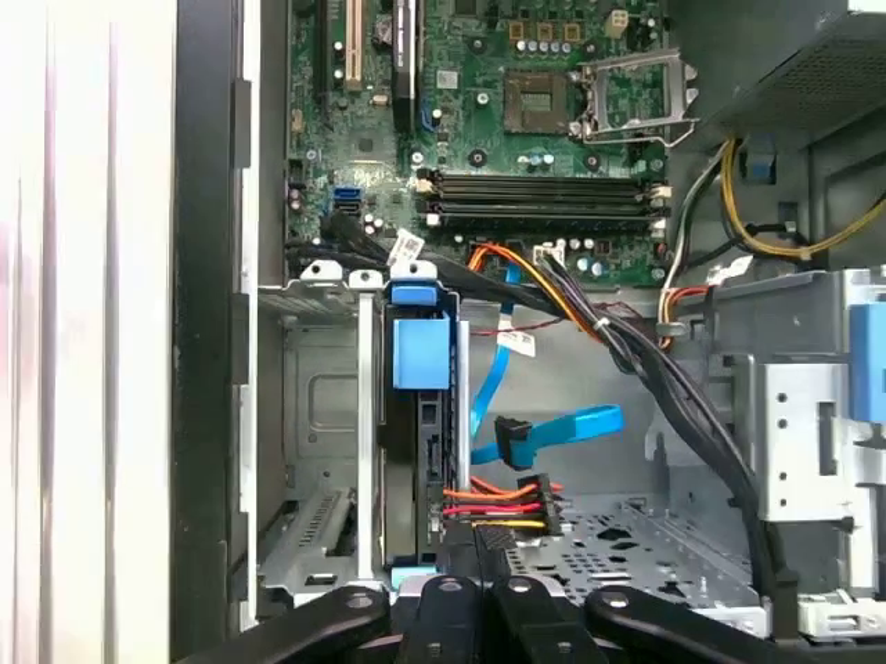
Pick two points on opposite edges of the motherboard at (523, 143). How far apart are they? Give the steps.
Physical size: about 22.4 cm
Endpoints: (288, 143), (665, 143)
Size in pixels = 665 - 288 = 377 px
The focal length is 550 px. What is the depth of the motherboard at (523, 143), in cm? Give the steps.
Distance from the camera = focal length * physical size / size in pixels = 550 * 22.4 / 377 = 32.7 cm
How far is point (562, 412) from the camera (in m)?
0.340
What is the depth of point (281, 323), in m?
0.317
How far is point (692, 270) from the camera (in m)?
0.335
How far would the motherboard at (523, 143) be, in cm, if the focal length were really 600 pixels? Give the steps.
Distance from the camera = focal length * physical size / size in pixels = 600 * 22.4 / 377 = 35.6 cm
